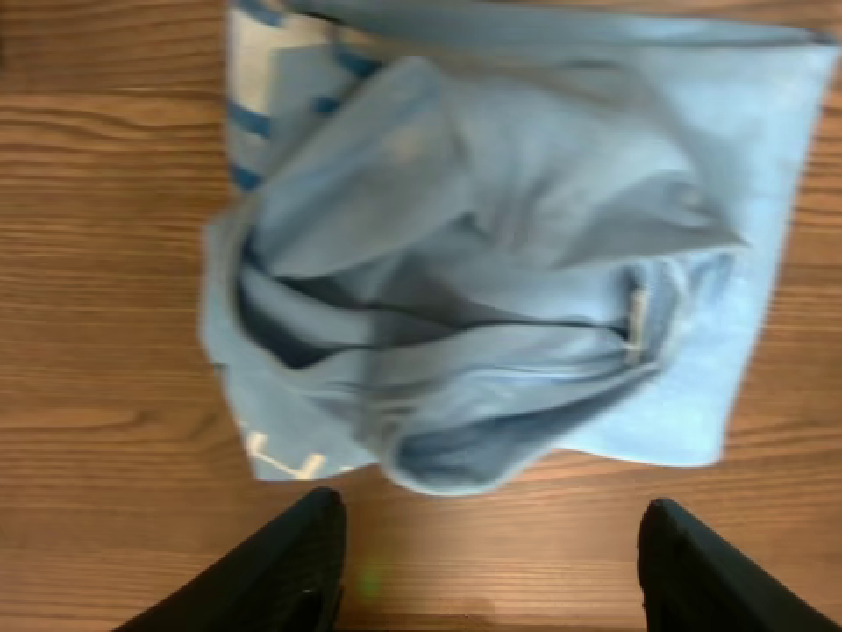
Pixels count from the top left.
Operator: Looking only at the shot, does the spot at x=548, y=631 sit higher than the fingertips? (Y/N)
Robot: N
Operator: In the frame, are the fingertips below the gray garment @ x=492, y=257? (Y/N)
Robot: Y
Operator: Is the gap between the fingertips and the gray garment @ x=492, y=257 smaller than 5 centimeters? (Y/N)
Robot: N
